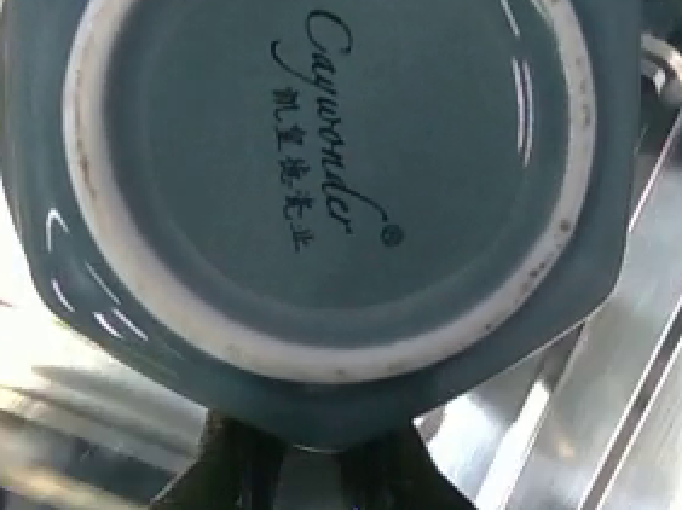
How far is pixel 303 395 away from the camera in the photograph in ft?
0.300

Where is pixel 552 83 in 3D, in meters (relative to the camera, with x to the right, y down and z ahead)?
(0.019, -0.015, 0.085)

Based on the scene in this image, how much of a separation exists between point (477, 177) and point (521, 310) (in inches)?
0.53

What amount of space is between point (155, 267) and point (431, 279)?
0.025 meters

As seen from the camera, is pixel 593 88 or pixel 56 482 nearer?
pixel 593 88

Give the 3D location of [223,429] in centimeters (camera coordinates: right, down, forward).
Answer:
(-1.4, 2.1, 11.5)

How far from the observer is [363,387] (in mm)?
92

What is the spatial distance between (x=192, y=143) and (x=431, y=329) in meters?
0.028

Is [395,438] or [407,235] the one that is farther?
[395,438]

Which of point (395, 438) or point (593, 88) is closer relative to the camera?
point (593, 88)

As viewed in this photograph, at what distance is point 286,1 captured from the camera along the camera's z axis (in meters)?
0.083

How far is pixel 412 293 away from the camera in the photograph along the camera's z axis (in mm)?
88

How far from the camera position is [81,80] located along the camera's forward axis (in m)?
0.083

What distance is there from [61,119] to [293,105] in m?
0.020

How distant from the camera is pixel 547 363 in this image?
22.3cm

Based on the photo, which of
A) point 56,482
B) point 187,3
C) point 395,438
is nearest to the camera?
point 187,3

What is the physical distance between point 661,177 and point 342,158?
144 millimetres

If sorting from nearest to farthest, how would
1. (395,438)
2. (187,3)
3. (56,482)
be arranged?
1. (187,3)
2. (395,438)
3. (56,482)

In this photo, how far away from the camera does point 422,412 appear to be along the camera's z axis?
0.095m

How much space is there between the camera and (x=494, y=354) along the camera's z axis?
9.1 cm

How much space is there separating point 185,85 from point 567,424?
166mm

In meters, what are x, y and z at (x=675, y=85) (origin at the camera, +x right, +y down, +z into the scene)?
(0.072, -0.036, 0.205)

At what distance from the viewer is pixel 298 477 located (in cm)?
11.6
